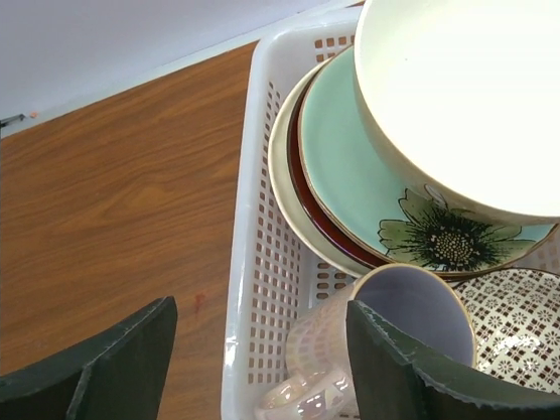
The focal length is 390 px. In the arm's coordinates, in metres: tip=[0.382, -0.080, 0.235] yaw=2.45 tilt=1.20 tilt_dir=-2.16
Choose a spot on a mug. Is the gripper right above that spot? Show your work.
Mug: pixel (410, 296)
Going straight down, the gripper lands at: (308, 341)
Gap right in the image ≈ 0.066 m
Gap up in the image ≈ 0.026 m
Image right, in the arm's axes = (cos(yaw), sin(yaw)) = (cos(2.45), sin(2.45)) = (-0.770, 0.638)
Image up, in the arm's axes = (-sin(yaw), cos(yaw)) = (-0.638, -0.770)
Move = gap right × image right + gap up × image up = 0.066 × (-0.770, 0.638) + 0.026 × (-0.638, -0.770) = (-0.067, 0.022) m
Goal = tip + move = (0.382, -0.080) + (-0.067, 0.022) = (0.315, -0.058) m
Length of the move = √((-0.067)² + 0.022²) = 0.071 m
Lined up (within 0.02 m)? 0.071 ≥ 0.02, so no
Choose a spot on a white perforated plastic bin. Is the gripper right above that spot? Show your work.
White perforated plastic bin: pixel (278, 277)
Going straight down, the gripper lands at: (308, 341)
Gap right in the image ≈ -0.030 m
Gap up in the image ≈ 0.055 m
Image right, in the arm's axes = (cos(yaw), sin(yaw)) = (cos(2.45), sin(2.45)) = (-0.770, 0.638)
Image up, in the arm's axes = (-sin(yaw), cos(yaw)) = (-0.638, -0.770)
Move = gap right × image right + gap up × image up = -0.030 × (-0.770, 0.638) + 0.055 × (-0.638, -0.770) = (-0.012, -0.061) m
Goal = tip + move = (0.382, -0.080) + (-0.012, -0.061) = (0.370, -0.141) m
Length of the move = √((-0.012)² + (-0.061)²) = 0.062 m
Lined up (within 0.02 m)? 0.062 ≥ 0.02, so no
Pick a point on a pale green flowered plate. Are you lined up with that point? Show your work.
Pale green flowered plate: pixel (392, 222)
Going straight down, the gripper lands at: (308, 341)
Gap right in the image ≈ 0.060 m
Gap up in the image ≈ 0.081 m
Image right, in the arm's axes = (cos(yaw), sin(yaw)) = (cos(2.45), sin(2.45)) = (-0.770, 0.638)
Image up, in the arm's axes = (-sin(yaw), cos(yaw)) = (-0.638, -0.770)
Move = gap right × image right + gap up × image up = 0.060 × (-0.770, 0.638) + 0.081 × (-0.638, -0.770) = (-0.098, -0.024) m
Goal = tip + move = (0.382, -0.080) + (-0.098, -0.024) = (0.284, -0.104) m
Length of the move = √((-0.098)² + (-0.024)²) = 0.101 m
Lined up (within 0.02 m)? 0.101 ≥ 0.02, so no
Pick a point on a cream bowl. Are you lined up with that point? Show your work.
Cream bowl: pixel (477, 90)
Going straight down, the gripper lands at: (308, 341)
Gap right in the image ≈ 0.119 m
Gap up in the image ≈ 0.150 m
Image right, in the arm's axes = (cos(yaw), sin(yaw)) = (cos(2.45), sin(2.45)) = (-0.770, 0.638)
Image up, in the arm's axes = (-sin(yaw), cos(yaw)) = (-0.638, -0.770)
Move = gap right × image right + gap up × image up = 0.119 × (-0.770, 0.638) + 0.150 × (-0.638, -0.770) = (-0.187, -0.040) m
Goal = tip + move = (0.382, -0.080) + (-0.187, -0.040) = (0.195, -0.120) m
Length of the move = √((-0.187)² + (-0.040)²) = 0.191 m
Lined up (within 0.02 m)? 0.191 ≥ 0.02, so no
